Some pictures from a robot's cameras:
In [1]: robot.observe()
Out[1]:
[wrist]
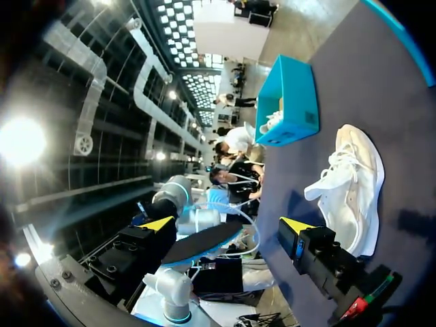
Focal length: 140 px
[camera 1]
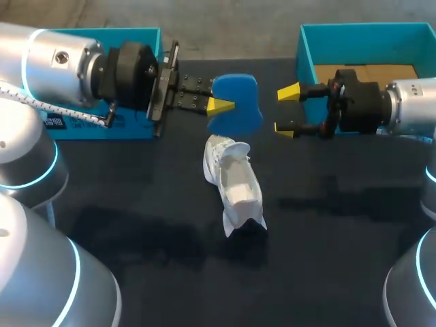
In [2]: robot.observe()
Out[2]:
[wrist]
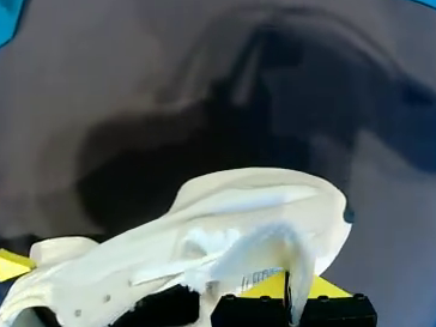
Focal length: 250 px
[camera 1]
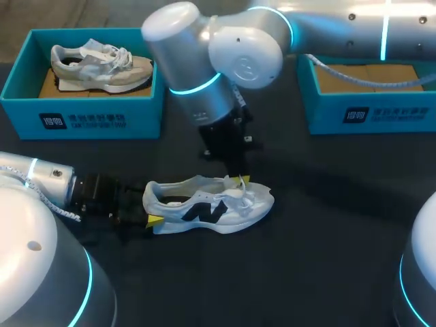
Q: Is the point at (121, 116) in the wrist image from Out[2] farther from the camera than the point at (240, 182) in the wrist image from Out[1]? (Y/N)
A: N.
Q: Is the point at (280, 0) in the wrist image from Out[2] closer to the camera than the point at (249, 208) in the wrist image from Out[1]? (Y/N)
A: Y.
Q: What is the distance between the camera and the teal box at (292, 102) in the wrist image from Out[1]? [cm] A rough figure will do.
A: 39 cm.
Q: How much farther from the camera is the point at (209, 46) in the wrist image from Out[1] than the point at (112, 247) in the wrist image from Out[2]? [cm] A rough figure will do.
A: 416 cm.
